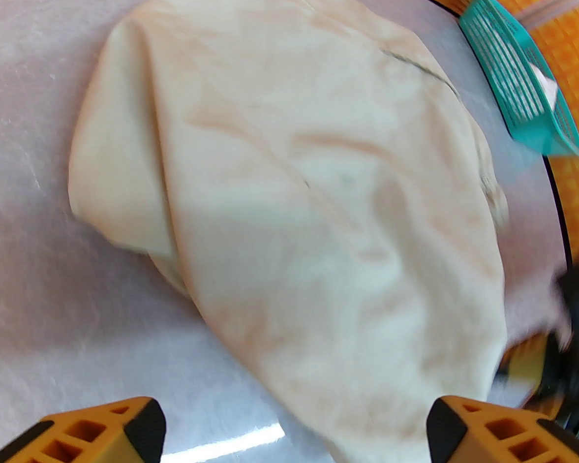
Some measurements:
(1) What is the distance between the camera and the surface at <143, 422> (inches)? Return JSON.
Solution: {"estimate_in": 3}
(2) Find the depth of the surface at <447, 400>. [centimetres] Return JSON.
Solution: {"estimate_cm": 8}
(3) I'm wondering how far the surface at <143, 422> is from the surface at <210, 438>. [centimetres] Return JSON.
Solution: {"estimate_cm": 12}
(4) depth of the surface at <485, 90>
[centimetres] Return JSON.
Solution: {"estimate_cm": 43}
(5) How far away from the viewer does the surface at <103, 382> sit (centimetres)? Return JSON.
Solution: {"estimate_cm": 15}
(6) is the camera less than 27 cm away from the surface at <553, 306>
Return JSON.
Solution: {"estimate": false}
